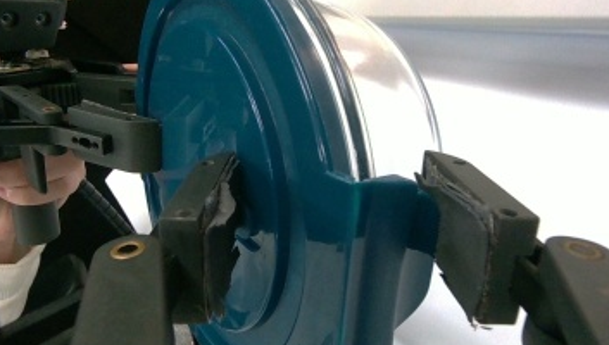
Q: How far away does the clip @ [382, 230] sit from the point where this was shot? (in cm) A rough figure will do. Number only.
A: 7
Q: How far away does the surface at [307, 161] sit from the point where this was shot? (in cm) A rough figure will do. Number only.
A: 8
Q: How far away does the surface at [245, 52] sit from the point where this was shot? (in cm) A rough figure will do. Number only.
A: 9
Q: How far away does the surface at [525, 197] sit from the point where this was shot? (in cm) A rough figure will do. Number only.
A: 20
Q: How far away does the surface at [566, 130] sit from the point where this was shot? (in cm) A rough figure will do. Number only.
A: 20
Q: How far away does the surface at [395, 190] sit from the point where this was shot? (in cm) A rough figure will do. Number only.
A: 7
